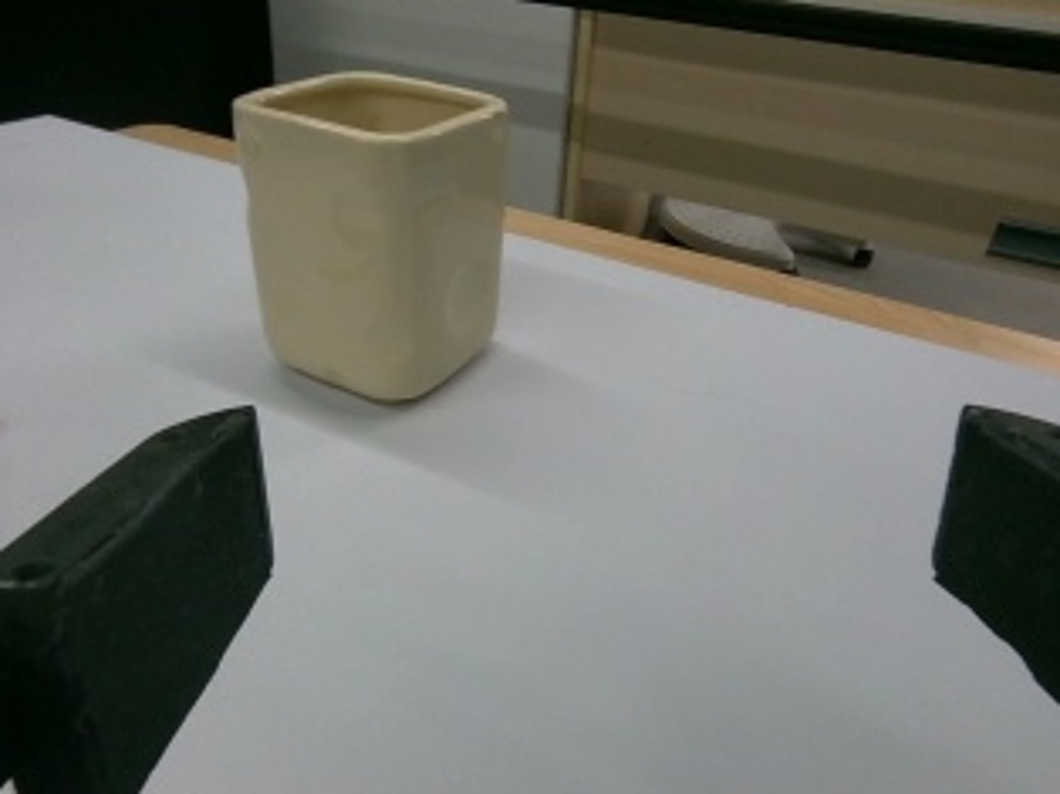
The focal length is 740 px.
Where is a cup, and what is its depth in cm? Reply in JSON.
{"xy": [373, 146], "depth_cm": 23.0}
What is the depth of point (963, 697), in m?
0.195
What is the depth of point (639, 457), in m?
0.274
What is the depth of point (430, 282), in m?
0.264
